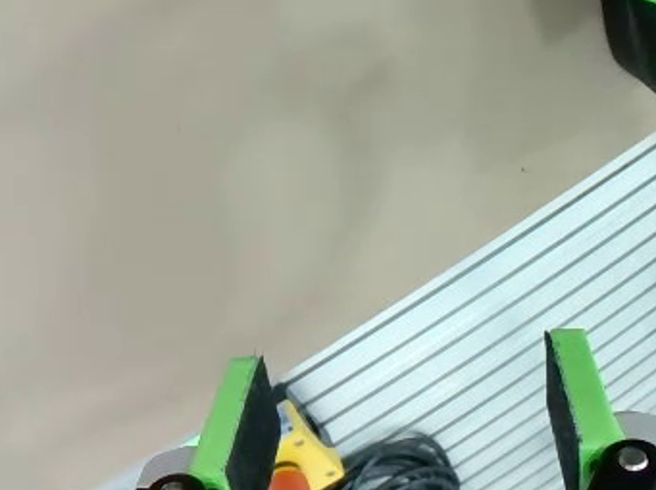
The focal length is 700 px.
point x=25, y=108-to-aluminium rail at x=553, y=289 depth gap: 32.0 centimeters
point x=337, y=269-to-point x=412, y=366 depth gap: 23.7 centimeters
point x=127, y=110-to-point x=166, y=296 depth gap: 5.0 centimeters
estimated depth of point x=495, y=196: 36.4 centimeters
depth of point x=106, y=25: 27.1 centimeters
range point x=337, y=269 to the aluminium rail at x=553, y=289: 31.0 centimeters
